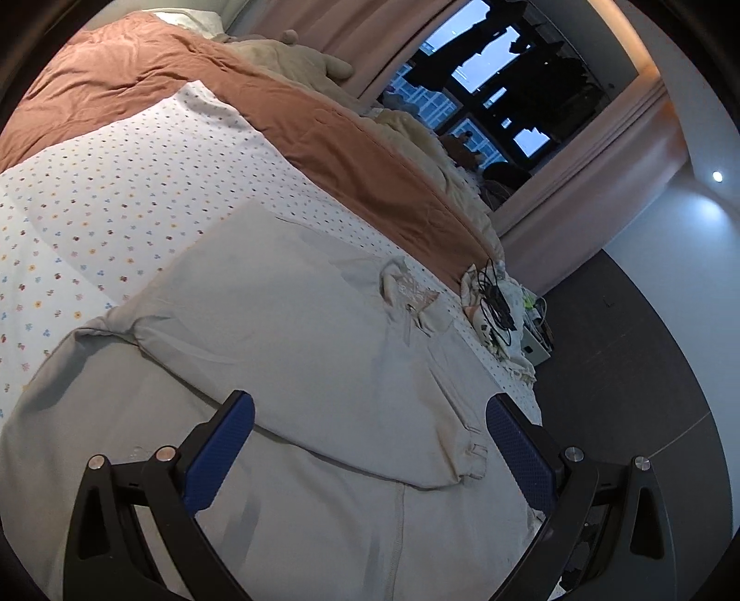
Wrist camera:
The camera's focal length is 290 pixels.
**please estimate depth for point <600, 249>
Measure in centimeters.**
About 143 centimeters

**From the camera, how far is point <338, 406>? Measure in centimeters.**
About 28 centimeters

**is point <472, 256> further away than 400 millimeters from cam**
Yep

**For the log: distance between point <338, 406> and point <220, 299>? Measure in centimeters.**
About 16 centimeters

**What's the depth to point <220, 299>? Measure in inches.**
About 10 inches

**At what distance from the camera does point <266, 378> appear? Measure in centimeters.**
About 25 centimeters

